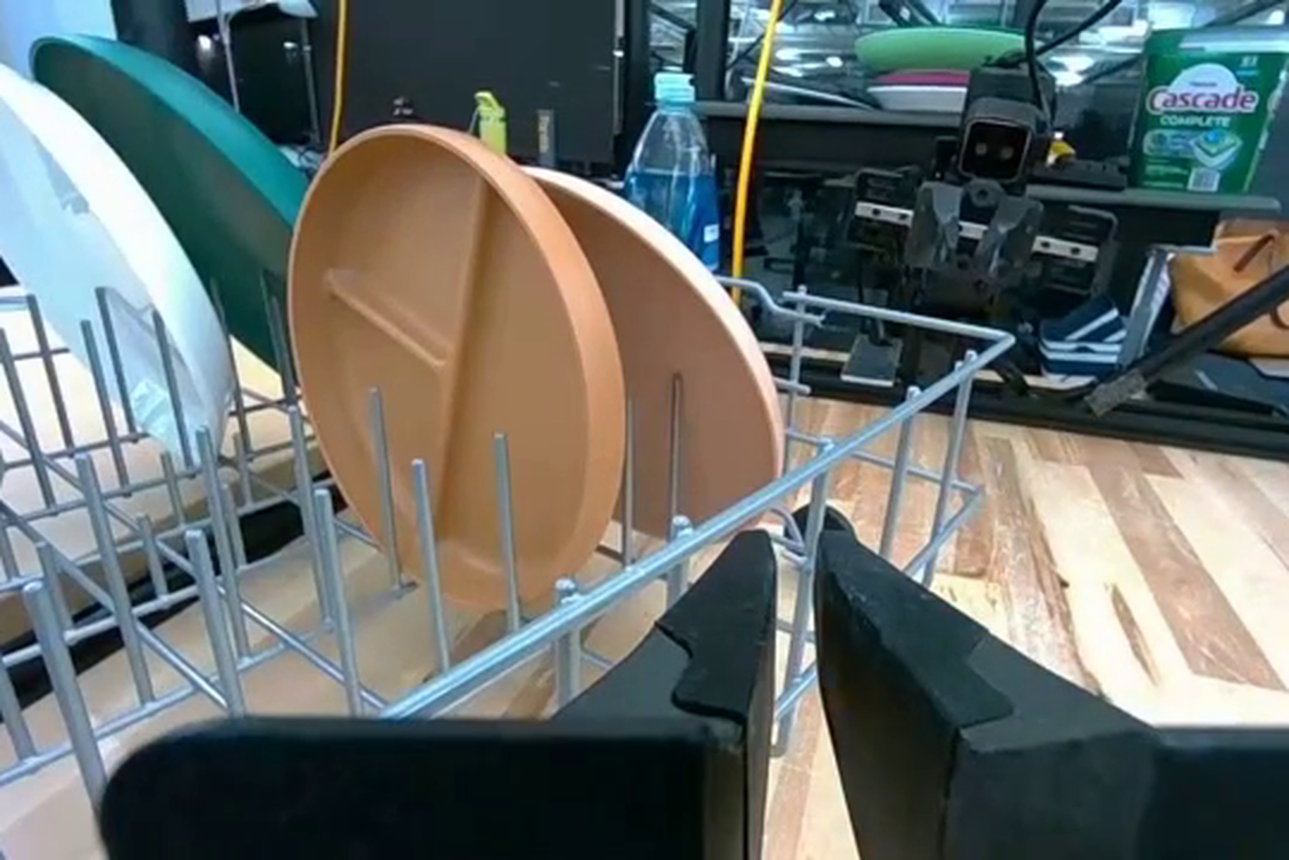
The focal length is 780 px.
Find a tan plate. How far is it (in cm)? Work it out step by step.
Location: (445, 295)
Endpoints: (385, 128), (532, 598)
Size in the image = √((532 - 385)² + (598 - 128)²) = 492 px
Real size ≈ 17.4 cm
Distance from the camera = focal length · real size / size in the image = 780 · 17.4 / 492 = 27.6 cm
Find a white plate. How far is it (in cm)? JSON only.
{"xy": [922, 99], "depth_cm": 95.8}
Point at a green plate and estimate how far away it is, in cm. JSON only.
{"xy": [220, 182], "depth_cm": 36.7}
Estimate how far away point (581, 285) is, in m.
0.221
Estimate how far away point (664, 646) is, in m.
0.072
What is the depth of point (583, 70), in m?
2.850
